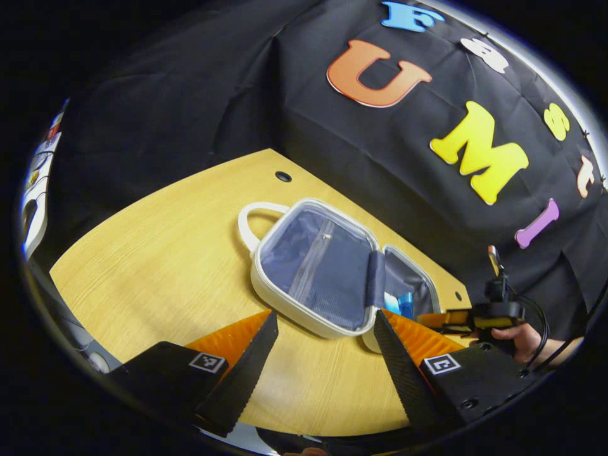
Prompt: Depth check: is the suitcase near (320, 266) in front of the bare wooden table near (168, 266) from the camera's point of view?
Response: No

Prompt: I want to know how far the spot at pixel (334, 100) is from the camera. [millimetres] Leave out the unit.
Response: 529

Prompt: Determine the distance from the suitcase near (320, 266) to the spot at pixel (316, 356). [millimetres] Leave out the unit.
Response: 161

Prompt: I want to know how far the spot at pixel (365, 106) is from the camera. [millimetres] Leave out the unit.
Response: 510

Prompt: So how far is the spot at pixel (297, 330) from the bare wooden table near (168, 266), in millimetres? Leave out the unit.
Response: 206

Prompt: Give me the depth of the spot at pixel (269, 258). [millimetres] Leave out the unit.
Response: 271

